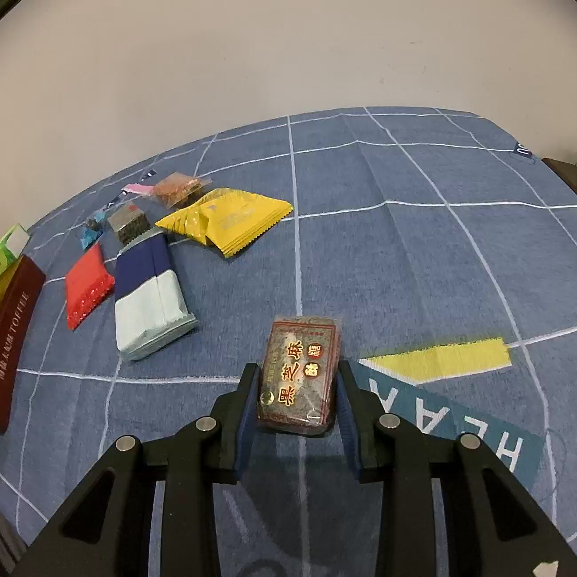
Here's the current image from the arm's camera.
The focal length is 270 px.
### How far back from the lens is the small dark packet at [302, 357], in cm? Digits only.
11.3

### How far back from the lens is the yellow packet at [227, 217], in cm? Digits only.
19.0

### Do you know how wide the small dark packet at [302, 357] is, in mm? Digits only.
30

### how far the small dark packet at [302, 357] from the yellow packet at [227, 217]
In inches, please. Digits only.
5.0

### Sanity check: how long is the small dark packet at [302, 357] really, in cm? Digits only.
5.0

